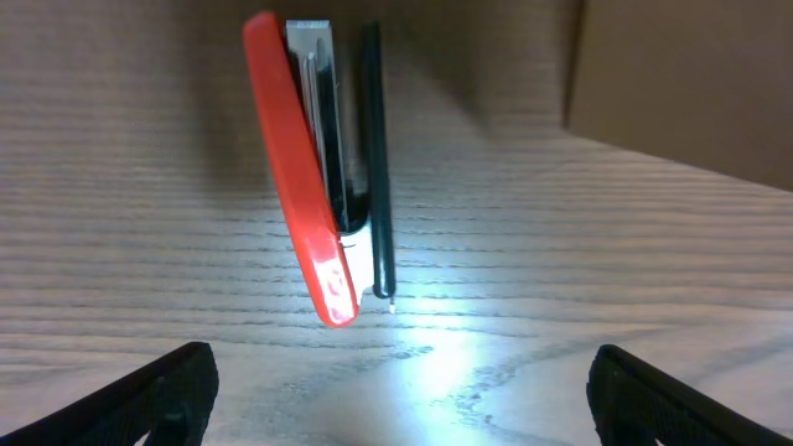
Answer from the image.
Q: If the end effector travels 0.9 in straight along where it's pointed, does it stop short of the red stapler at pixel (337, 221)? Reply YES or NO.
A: YES
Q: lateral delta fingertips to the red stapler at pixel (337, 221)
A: left: 20 mm
